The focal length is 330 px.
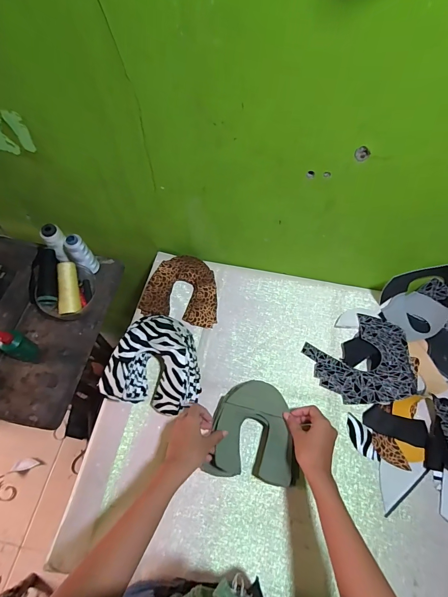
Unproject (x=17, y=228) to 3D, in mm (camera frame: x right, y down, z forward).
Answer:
(-518, -176, 819)

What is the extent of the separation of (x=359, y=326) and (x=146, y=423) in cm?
47.7

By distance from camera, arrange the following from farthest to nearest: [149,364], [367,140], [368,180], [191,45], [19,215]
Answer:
1. [19,215]
2. [149,364]
3. [368,180]
4. [367,140]
5. [191,45]

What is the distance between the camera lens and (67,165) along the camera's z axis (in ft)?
2.047

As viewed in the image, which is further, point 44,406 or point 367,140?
point 44,406

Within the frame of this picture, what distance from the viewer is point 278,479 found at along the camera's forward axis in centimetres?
54.1

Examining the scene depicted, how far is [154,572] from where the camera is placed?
19.74 inches

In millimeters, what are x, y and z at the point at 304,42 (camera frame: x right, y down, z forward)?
(91, -288, 368)

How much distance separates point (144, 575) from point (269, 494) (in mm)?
227

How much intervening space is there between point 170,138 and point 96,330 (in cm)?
43.4

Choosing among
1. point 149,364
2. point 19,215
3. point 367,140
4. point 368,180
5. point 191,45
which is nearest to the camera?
point 191,45

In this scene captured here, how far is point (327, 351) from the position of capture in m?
0.678

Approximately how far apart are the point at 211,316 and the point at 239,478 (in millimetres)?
314

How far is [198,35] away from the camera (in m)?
0.372

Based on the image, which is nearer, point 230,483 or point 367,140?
point 367,140

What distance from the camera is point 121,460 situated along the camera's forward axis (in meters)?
0.587

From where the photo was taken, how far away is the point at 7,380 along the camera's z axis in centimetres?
64.5

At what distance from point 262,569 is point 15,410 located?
0.517 m

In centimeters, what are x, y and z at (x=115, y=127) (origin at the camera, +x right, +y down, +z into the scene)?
(-17.0, -26.7, 50.8)

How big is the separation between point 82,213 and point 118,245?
11.7cm

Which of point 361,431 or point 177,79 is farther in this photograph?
point 361,431

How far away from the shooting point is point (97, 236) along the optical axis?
0.832 meters

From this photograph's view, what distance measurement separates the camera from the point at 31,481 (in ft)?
3.953
